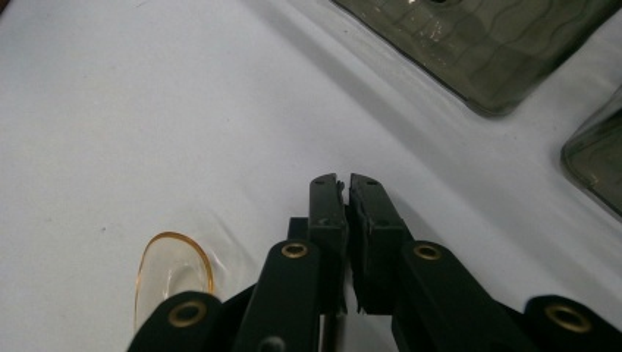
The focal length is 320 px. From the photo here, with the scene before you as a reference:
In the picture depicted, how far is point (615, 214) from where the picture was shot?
10.6 cm

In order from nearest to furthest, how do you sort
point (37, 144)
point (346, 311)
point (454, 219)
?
1. point (346, 311)
2. point (454, 219)
3. point (37, 144)

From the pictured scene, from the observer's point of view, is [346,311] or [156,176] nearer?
[346,311]

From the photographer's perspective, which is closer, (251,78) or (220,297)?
(220,297)

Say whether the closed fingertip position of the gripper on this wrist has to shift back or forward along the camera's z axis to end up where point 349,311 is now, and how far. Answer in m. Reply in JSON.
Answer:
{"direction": "back", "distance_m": 0.023}

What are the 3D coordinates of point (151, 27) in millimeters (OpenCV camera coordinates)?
(-74, -69, 147)

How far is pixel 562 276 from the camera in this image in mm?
101

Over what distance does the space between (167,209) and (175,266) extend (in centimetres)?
2.1

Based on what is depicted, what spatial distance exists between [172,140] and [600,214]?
15.6 cm

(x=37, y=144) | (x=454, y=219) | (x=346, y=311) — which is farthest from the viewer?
(x=37, y=144)

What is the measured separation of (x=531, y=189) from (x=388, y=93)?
6.2cm

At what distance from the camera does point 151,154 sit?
0.125m

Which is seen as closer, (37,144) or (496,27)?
(496,27)

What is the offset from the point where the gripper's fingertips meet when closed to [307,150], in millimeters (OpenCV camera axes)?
(-10, -16, 9)

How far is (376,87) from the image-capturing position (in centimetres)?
12.8

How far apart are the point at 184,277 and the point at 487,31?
0.124m

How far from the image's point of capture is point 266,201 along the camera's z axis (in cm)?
11.5

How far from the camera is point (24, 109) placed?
13.6cm

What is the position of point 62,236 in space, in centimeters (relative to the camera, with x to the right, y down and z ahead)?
(-9.1, 2.2, 11.6)

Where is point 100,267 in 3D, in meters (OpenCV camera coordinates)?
(-0.074, 0.032, 0.111)

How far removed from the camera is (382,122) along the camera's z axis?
0.123 meters

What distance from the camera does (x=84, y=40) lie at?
0.147 meters

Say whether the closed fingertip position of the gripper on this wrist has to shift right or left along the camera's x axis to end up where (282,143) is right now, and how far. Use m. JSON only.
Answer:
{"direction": "left", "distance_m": 0.020}

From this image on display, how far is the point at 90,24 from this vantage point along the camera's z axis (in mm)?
150

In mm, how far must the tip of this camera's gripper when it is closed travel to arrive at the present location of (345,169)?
11

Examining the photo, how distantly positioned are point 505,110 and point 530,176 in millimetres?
25

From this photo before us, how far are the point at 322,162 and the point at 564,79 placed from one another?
100 millimetres
